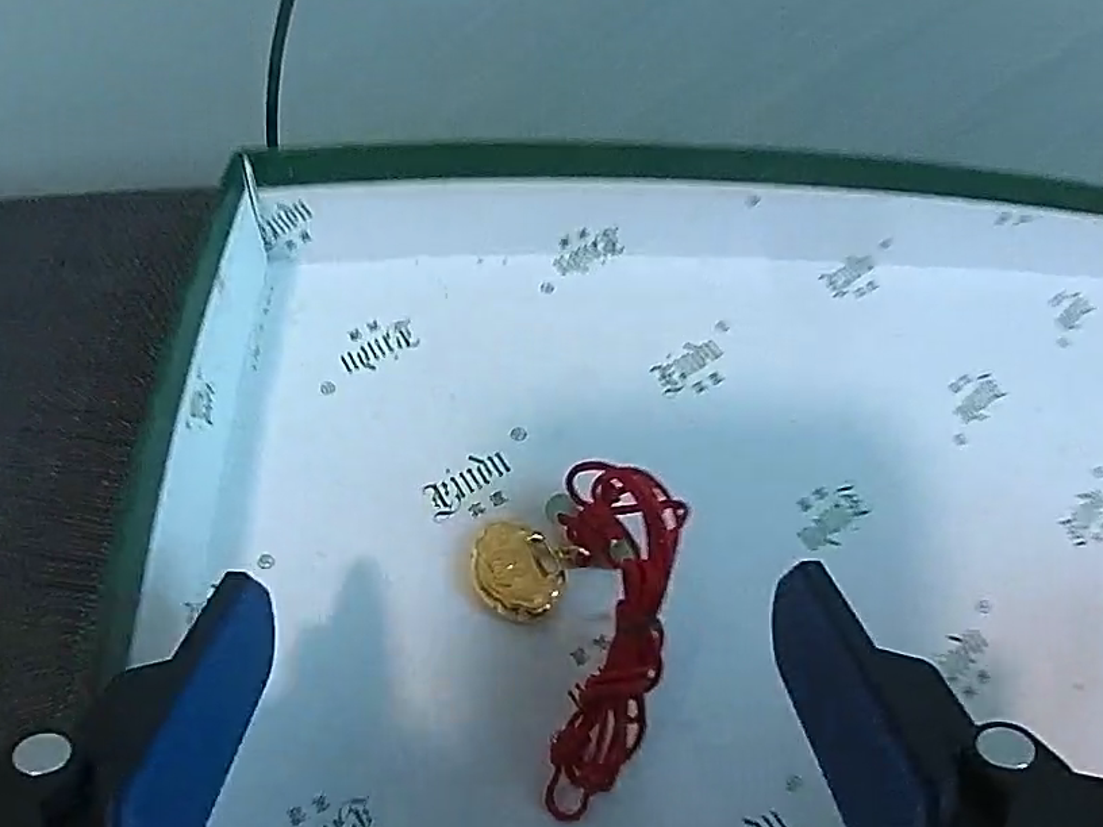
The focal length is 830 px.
[request] Is the gold pendant too wide for the fingers, given they open to 0.8 cm?
A: No
B: Yes
[reply] B
[request] Getting the gold pendant to the shallow green-edged box at x=787, y=164 means moving it which way on screen, right or left?
A: right
B: left
[reply] A
[request] On the screen, which way vertically is the gold pendant from the shallow green-edged box at x=787, y=164? Up or down?
A: up
B: down
[reply] B
